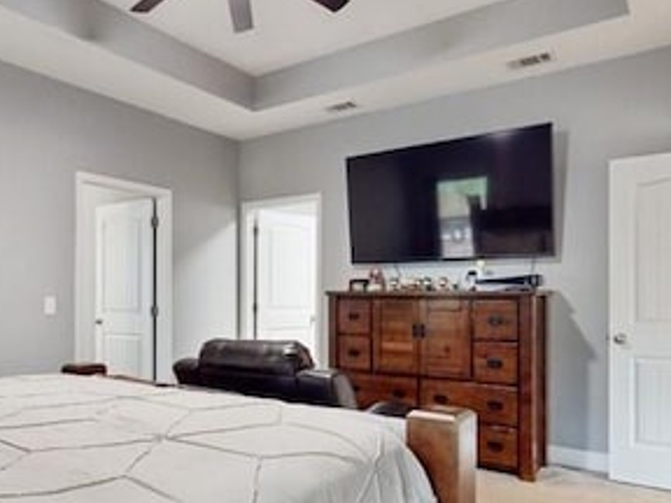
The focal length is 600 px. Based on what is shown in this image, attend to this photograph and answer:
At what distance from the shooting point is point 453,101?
15.5 ft

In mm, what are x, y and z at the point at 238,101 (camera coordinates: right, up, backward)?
(-780, 1156, -4715)

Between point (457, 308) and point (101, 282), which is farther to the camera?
point (101, 282)

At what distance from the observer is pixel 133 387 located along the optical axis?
2.38 m

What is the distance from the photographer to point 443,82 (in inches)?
176

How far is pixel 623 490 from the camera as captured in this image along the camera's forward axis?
3629mm

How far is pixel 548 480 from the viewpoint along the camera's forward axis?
12.3ft

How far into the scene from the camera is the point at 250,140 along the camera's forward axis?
5.70 metres

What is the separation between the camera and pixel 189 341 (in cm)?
512

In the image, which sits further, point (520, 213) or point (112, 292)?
point (112, 292)

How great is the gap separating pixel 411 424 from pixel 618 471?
260 centimetres

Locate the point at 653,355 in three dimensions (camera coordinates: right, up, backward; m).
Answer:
(1.83, -0.62, -3.75)

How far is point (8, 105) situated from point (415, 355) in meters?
3.16

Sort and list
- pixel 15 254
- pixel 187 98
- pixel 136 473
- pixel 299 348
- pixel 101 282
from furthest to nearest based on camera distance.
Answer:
pixel 101 282
pixel 187 98
pixel 15 254
pixel 299 348
pixel 136 473

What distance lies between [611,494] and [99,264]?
441 cm

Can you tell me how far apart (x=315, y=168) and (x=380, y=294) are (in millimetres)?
1475

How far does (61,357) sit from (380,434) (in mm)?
3067

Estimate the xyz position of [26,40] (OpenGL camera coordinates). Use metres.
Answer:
(-1.83, 1.24, -3.44)

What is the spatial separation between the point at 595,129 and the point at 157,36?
293cm

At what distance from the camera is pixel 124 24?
148 inches

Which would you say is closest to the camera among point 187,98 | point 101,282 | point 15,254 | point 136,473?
point 136,473

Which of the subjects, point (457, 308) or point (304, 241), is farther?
point (304, 241)

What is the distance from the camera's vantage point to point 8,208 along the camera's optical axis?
3709 mm
